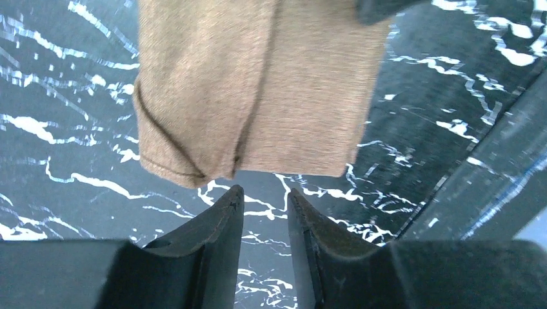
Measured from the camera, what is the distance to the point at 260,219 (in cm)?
27.1

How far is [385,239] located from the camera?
0.973 ft

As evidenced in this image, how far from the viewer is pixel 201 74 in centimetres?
18.9

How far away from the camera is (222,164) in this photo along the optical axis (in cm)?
21.7

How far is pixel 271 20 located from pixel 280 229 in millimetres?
190

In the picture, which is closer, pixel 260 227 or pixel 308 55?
pixel 308 55

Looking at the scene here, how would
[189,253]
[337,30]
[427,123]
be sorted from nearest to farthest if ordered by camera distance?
1. [189,253]
2. [337,30]
3. [427,123]

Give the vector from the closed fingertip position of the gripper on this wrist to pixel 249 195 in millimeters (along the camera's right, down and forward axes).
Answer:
(-15, 17, 107)

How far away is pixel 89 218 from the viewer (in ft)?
0.848

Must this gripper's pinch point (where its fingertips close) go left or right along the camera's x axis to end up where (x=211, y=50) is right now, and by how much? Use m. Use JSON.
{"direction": "left", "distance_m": 0.035}

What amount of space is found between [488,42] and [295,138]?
158 millimetres

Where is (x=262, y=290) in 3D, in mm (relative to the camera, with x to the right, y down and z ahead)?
(-6, 157, 326)

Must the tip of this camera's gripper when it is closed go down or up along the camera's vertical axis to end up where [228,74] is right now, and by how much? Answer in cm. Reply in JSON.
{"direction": "up", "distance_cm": 7.5}

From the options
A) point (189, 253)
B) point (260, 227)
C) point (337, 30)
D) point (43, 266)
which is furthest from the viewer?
point (260, 227)

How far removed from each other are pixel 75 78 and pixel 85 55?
1.9cm

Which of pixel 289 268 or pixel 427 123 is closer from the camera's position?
pixel 427 123

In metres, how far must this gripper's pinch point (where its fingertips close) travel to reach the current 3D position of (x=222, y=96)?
0.086

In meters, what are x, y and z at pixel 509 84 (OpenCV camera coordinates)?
(0.192, -0.058, 0.219)

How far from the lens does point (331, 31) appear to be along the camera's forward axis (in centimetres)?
18.1

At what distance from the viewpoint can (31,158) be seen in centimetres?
22.5

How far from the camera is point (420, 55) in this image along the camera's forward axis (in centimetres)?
20.4

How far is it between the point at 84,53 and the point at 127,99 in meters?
0.039

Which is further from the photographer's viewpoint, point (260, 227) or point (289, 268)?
point (289, 268)

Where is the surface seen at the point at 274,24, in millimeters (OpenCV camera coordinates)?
(4, -86, 178)

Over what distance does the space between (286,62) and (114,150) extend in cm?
15.5

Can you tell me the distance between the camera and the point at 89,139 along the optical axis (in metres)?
0.220

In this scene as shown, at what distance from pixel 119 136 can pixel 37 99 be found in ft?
0.196
